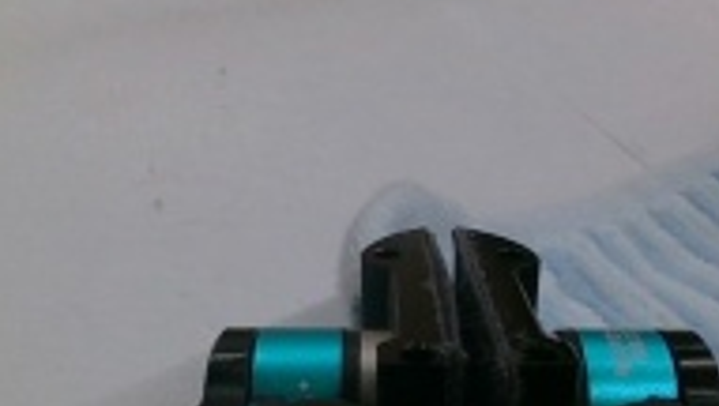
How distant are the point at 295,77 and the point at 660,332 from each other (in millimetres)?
187

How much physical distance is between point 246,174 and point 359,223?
34mm

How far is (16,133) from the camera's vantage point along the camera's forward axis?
21.1 centimetres

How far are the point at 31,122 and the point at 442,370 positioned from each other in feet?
0.558

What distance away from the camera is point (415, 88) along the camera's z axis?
26.9cm

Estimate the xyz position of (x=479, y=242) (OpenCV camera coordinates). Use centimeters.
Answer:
(1.5, 0.5, 10.5)

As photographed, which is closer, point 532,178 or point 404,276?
point 404,276

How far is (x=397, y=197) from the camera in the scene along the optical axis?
0.223m

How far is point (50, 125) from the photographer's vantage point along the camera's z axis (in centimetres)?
21.6

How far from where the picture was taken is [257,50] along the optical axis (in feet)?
0.867

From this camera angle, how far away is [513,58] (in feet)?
0.977

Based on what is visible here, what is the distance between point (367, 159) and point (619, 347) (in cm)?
15.6

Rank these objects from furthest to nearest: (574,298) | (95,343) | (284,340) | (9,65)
(9,65), (574,298), (95,343), (284,340)

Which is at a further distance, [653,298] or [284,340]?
[653,298]

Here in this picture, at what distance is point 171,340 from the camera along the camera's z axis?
17.4 cm

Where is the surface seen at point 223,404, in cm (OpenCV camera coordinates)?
(-1.4, 2.0, 8.1)

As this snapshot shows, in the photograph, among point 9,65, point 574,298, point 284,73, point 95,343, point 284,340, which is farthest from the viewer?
point 284,73

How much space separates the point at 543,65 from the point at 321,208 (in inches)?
4.89

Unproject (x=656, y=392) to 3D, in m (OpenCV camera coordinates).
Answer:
(0.030, 0.019, 0.080)

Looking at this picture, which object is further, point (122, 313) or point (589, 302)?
point (589, 302)

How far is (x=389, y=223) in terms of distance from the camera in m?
0.214

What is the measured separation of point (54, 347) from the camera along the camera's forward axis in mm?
166

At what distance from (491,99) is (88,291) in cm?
15.1
